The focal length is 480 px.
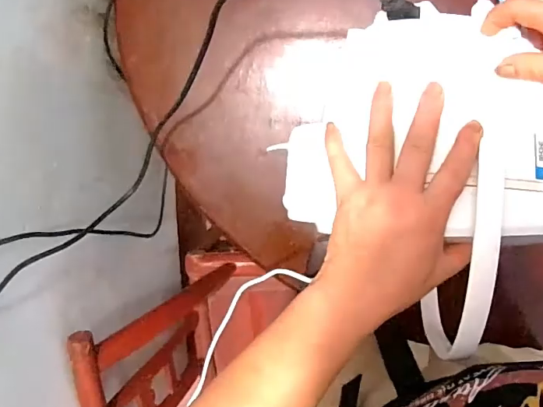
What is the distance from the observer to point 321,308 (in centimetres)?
30.9

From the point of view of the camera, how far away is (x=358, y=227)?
31.3cm

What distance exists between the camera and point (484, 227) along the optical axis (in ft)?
1.011

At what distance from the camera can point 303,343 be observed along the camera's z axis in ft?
1.013

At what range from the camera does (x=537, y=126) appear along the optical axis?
12.21 inches

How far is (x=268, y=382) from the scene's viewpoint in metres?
0.311

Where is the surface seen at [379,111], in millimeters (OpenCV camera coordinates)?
(74, -67, 330)

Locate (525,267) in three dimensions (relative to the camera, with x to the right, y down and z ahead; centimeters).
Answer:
(37.0, 8.6, 62.7)

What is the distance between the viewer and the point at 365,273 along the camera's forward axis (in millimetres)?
303

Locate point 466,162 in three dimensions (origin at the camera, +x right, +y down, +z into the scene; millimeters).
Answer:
(129, -31, 303)

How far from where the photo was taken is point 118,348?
732mm

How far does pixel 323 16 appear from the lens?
0.798 metres
